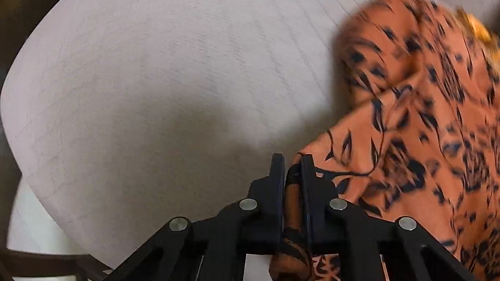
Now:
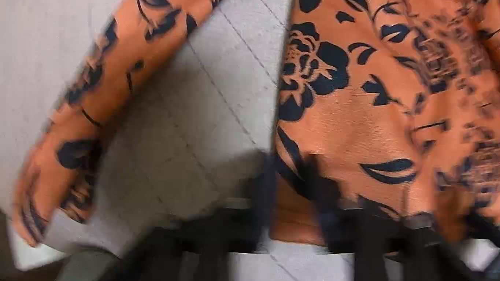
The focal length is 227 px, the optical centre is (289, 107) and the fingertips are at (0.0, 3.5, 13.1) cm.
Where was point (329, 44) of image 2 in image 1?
[414, 160]
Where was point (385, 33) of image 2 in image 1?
[446, 150]
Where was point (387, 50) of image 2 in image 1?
[447, 164]
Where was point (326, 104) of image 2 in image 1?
[407, 201]
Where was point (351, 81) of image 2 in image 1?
[425, 187]
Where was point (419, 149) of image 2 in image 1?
[456, 233]
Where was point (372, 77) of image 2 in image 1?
[436, 185]
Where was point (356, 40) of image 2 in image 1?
[429, 156]
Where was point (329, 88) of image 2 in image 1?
[411, 190]
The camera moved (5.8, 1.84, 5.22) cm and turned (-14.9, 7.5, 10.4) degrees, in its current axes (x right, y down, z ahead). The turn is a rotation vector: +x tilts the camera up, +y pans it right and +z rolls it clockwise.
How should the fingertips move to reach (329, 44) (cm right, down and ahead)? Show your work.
Same point in image 1: (414, 160)
Lens distortion: too large to triangulate
Estimated depth: about 13.3 cm
Right of the camera: about 2.4 cm
Down from the camera: about -3.9 cm
Offset = (right, down, depth) - fingertips = (2.4, -3.9, 13.3) - (0.0, 3.5, 13.1) = (2.4, -7.4, 0.2) cm
Would the fingertips close on that exact spot? no
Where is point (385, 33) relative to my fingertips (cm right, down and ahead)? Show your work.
Same point in image 1: (446, 150)
Lens distortion: too large to triangulate
Estimated depth: about 15.4 cm
Right of the camera: about 7.2 cm
Down from the camera: about -5.6 cm
Offset = (right, down, depth) - fingertips = (7.2, -5.6, 15.4) - (0.0, 3.5, 13.1) = (7.2, -9.1, 2.3) cm
Would the fingertips close on that exact spot? no
